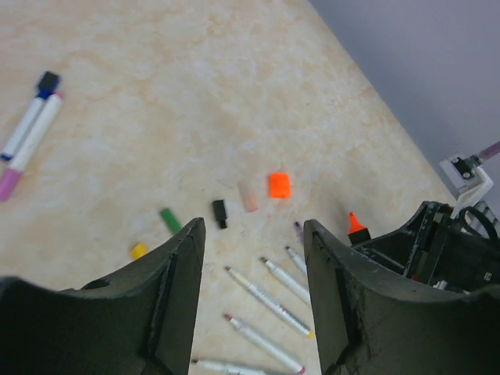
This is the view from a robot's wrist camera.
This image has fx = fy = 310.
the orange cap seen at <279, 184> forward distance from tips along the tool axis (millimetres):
180
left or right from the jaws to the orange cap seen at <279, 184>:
right
